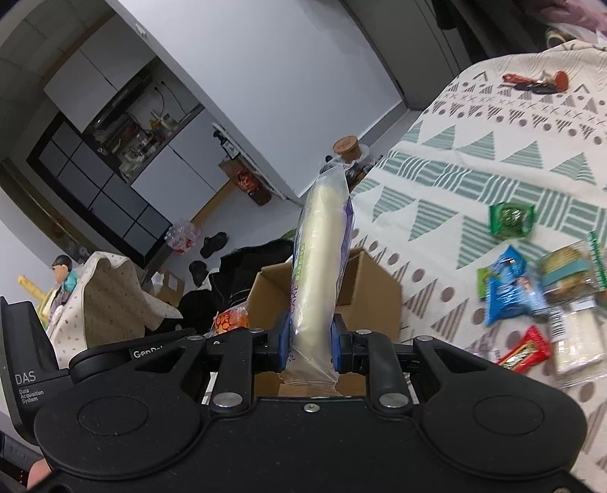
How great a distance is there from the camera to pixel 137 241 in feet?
8.926

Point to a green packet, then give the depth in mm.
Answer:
(510, 220), 254 mm

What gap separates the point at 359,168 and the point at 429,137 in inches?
36.85

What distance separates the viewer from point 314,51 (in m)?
1.203

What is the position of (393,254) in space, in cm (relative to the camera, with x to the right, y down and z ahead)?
(10.7, 0.7, 36.3)

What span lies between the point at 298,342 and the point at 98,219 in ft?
10.671

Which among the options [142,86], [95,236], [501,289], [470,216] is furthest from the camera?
[95,236]

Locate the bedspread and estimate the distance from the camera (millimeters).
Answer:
(474, 182), 344 millimeters

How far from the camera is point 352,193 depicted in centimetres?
49.8

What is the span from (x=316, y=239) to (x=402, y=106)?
69.35 inches

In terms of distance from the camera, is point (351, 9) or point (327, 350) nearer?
point (327, 350)

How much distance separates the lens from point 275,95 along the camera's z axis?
1.224m

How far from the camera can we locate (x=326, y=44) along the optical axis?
3.975 feet

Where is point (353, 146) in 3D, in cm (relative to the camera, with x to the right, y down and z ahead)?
(20.3, -50.5, 132.4)

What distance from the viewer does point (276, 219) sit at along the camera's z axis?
1643 millimetres

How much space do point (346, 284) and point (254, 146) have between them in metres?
1.154

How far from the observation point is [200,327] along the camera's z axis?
3.983 ft

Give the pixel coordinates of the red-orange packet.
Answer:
[231,321]

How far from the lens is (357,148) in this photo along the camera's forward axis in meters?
1.357

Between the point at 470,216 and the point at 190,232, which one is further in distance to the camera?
the point at 190,232

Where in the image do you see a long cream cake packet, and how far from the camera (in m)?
(321, 258), 0.140 m

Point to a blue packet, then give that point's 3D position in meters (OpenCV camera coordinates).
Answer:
(508, 288), at (0.182, 0.037, 0.215)
